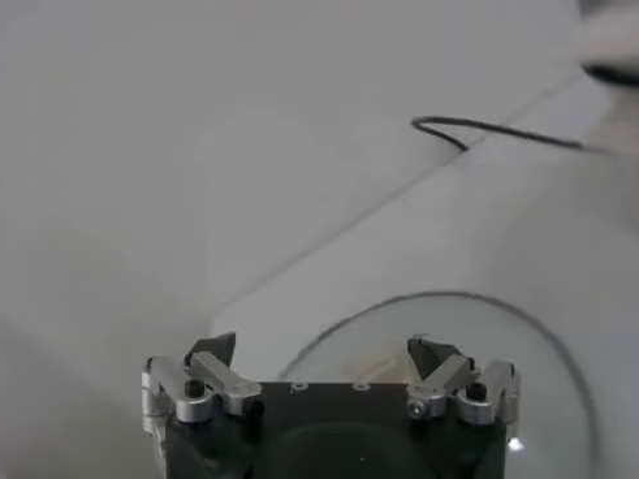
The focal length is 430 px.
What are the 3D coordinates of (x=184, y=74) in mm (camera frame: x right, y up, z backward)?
(-169, 205, -526)

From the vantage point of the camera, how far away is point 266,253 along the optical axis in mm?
637

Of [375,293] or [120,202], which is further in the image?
[120,202]

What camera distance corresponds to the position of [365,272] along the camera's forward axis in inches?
20.59

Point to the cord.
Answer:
(493, 130)

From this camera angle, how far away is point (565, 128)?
1.822 ft

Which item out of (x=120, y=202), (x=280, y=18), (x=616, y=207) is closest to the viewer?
(x=616, y=207)

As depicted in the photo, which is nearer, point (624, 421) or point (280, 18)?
point (624, 421)

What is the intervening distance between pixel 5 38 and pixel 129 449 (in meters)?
0.634

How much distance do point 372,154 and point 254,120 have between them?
0.175 m

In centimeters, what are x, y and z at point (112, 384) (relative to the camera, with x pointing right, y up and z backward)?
(-32.7, -22.9, -65.8)

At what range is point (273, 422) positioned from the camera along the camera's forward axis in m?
0.147

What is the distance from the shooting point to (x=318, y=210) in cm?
63.1

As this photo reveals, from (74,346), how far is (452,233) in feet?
1.838

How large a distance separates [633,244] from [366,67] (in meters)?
0.371

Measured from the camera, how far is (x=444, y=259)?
46.5cm

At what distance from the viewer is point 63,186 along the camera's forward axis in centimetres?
54.3

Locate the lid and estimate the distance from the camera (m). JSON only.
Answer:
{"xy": [558, 391], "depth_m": 0.287}

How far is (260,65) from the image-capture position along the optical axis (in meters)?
0.542
